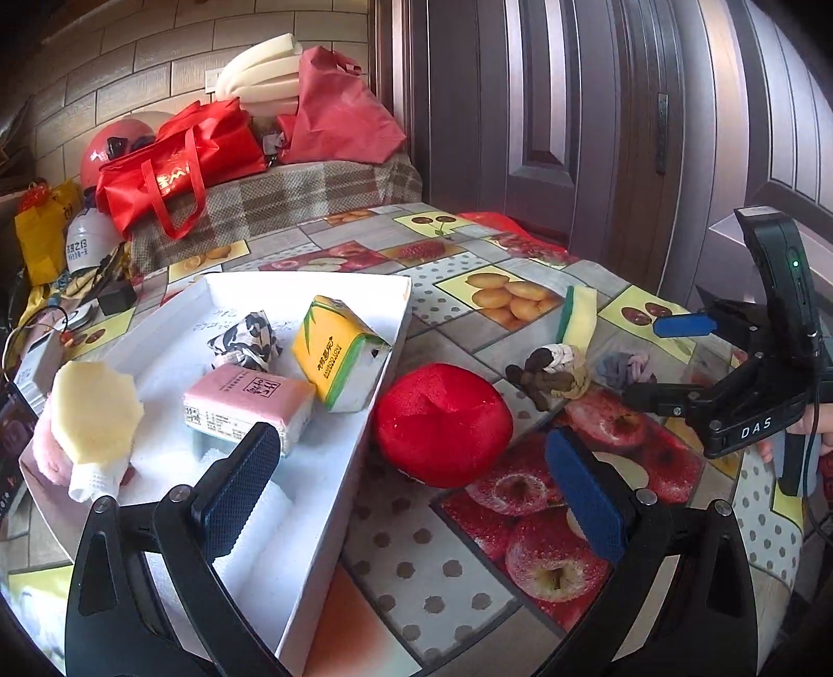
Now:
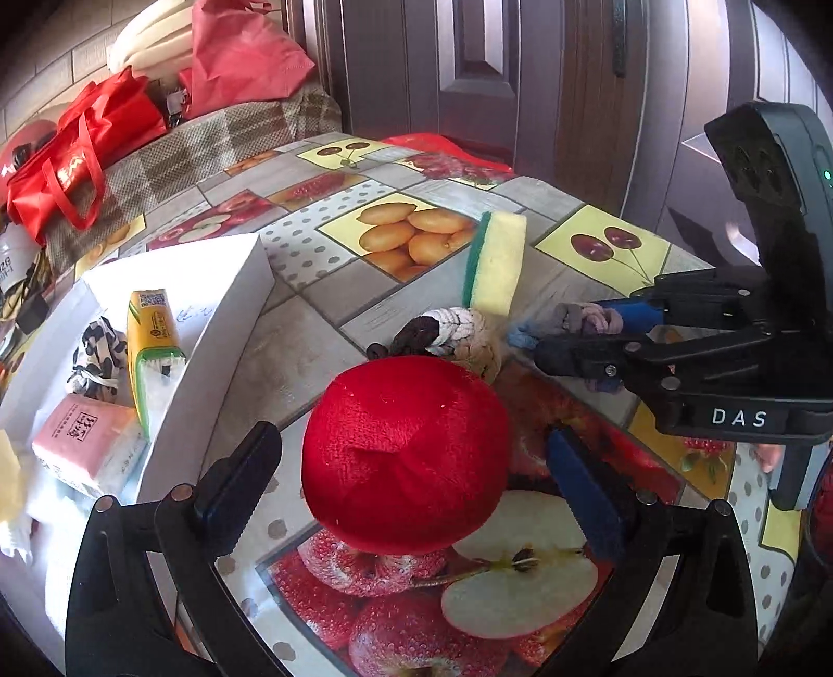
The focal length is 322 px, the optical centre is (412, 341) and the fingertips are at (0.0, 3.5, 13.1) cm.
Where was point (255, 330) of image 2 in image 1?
[406, 349]
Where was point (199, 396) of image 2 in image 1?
[389, 379]
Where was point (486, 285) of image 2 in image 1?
[574, 333]
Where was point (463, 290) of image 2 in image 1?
[557, 337]
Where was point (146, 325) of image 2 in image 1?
[352, 319]
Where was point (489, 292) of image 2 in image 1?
[575, 338]
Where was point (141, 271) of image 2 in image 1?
[281, 286]
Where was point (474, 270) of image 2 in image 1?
[566, 322]
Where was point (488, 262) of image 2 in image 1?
[575, 318]
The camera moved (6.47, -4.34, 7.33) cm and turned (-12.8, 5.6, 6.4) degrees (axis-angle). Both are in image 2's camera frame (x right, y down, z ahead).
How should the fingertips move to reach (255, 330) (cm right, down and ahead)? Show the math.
In image 1: (406, 349)
Lens distortion: too large to triangulate
Depth by eye ≈ 18.5 cm
Right of the camera ≈ -9.8 cm
Down from the camera ≈ -0.6 cm
From the fingertips = (right, down, depth) − fingertips = (-9.8, -0.6, 18.5) − (0.0, 3.5, 13.1) = (-9.8, -4.1, 5.4) cm
Between the fingers? no
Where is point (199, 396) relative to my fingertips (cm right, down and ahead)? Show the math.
In image 1: (389, 379)
Lens distortion: too large to triangulate
Depth by eye ≈ 12.2 cm
Right of the camera ≈ -9.7 cm
Down from the camera ≈ 2.5 cm
From the fingertips = (right, down, depth) − fingertips = (-9.7, 2.5, 12.2) − (0.0, 3.5, 13.1) = (-9.7, -1.0, -0.9) cm
Between the fingers? no
